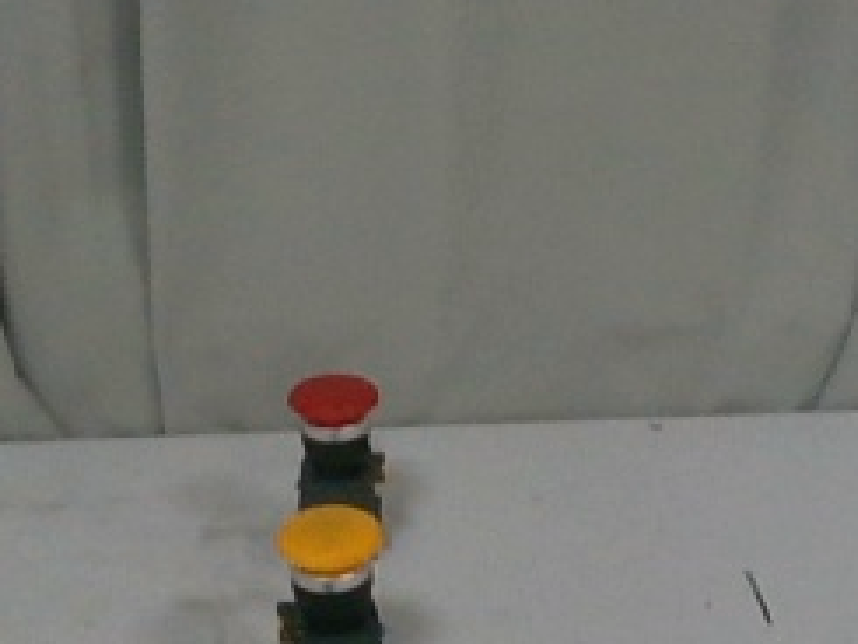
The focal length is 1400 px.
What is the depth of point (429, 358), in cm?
68.3
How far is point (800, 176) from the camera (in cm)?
63.3
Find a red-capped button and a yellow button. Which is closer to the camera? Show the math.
Red-capped button: pixel (330, 400), depth ~ 57.8 cm
Yellow button: pixel (330, 540), depth ~ 48.0 cm
Comparison: 48.0 < 57.8
Closer: yellow button
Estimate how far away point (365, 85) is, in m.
0.597
